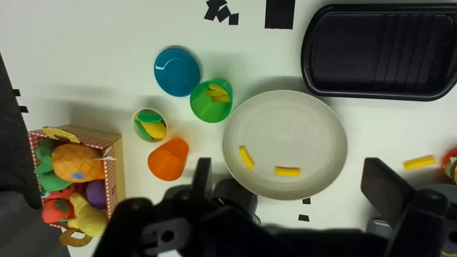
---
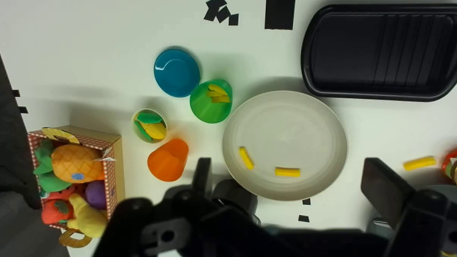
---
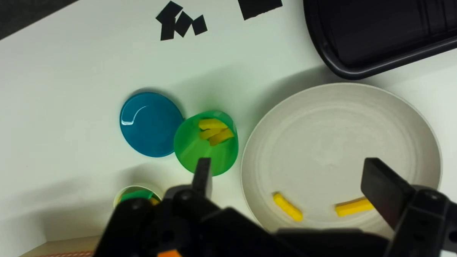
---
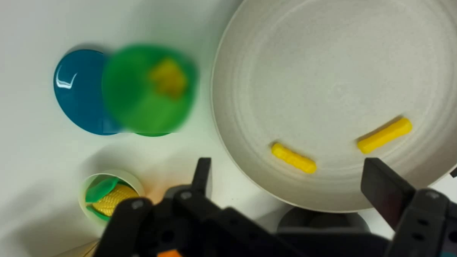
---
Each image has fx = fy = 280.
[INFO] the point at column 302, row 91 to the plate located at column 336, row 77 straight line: 0.04 m
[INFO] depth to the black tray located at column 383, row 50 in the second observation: 0.48 m
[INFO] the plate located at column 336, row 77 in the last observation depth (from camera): 0.27 m
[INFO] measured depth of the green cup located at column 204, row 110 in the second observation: 0.54 m
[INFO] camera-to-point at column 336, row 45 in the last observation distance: 0.26 m
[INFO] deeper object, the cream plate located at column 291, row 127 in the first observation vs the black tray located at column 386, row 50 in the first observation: The cream plate
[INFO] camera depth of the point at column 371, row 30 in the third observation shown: 0.33 m
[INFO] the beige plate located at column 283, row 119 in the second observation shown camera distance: 0.56 m
